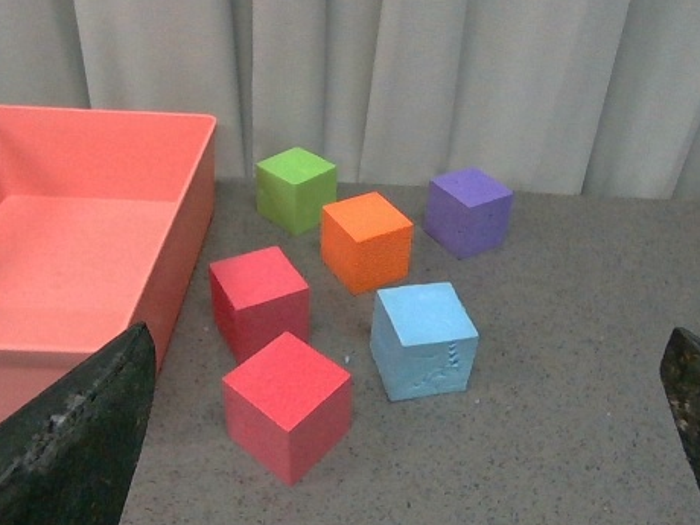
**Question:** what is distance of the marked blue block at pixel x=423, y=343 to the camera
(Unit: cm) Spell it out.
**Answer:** forty-two centimetres

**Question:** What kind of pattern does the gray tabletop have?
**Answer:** Fine speckles

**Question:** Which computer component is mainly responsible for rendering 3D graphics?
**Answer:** The graphics card (GPU)

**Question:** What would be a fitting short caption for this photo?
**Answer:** Colorful cubes beside a bin

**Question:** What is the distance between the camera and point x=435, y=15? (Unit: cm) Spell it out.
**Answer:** sixty centimetres

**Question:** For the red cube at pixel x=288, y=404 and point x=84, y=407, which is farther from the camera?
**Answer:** the red cube at pixel x=288, y=404

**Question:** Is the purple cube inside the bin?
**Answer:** No, the purple cube is out on the gray surface.

